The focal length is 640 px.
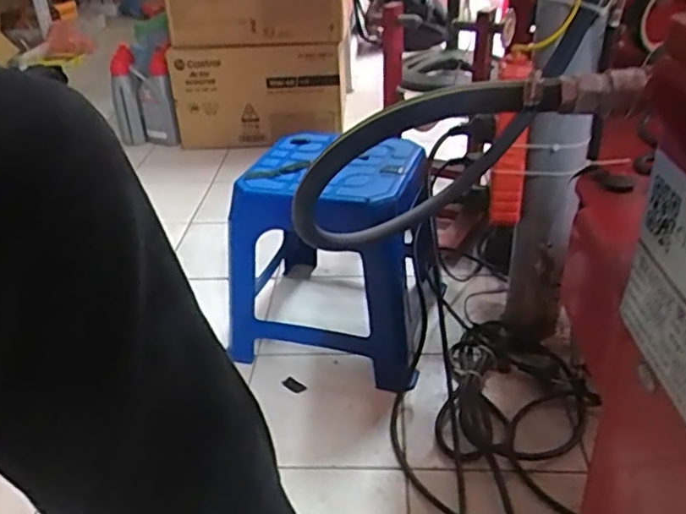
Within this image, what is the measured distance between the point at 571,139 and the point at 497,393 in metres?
0.33

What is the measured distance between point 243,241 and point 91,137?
1.681 ft

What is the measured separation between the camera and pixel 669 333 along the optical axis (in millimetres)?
308

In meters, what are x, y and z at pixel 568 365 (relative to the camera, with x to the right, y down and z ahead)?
(0.288, 0.140, 0.822)

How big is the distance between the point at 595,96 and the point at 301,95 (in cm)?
132.3

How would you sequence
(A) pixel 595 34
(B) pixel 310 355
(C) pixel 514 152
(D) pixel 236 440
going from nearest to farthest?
(D) pixel 236 440
(A) pixel 595 34
(C) pixel 514 152
(B) pixel 310 355

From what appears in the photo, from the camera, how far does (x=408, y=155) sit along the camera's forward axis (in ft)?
2.83

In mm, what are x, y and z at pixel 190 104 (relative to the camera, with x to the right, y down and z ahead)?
(-388, -388, 1610)

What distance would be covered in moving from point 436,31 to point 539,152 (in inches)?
71.57

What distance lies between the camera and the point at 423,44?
254.8 cm

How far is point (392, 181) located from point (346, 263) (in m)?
0.31

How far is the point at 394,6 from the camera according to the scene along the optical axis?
42.70 inches

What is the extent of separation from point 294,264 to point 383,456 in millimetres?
460

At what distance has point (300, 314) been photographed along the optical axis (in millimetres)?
1032

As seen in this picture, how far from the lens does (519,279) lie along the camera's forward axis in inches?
35.89

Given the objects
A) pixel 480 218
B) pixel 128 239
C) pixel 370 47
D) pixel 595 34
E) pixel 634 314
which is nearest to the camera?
pixel 128 239

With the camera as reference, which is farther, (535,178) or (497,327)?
(497,327)

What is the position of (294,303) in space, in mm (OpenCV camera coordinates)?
(-80, 76, 1050)

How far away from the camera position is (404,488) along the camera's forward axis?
698mm

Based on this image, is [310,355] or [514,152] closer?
[514,152]

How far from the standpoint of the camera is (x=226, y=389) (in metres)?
0.39

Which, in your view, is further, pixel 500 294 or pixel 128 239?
pixel 500 294

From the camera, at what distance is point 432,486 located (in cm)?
70.2
